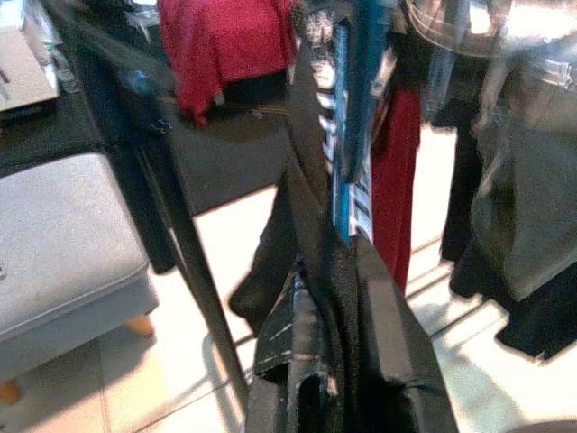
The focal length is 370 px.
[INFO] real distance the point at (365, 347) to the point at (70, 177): 101.4 cm
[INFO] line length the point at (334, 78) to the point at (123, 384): 97.2 cm
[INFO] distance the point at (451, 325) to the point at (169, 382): 70.2 cm
